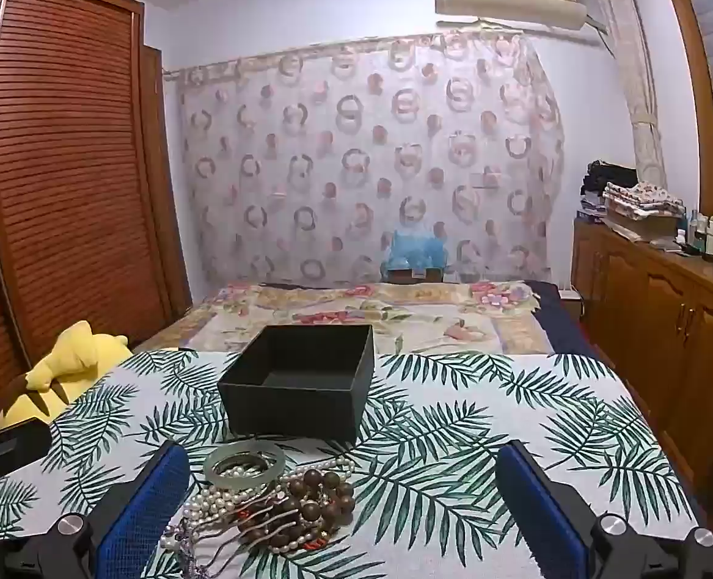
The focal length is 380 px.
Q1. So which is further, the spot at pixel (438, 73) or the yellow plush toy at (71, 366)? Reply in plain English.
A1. Between the spot at pixel (438, 73) and the yellow plush toy at (71, 366), the object deeper in the scene is the spot at pixel (438, 73).

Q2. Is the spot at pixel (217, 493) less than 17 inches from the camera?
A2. yes

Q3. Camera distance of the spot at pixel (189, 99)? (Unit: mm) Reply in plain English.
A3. From the lens, the spot at pixel (189, 99) is about 2078 millimeters away.

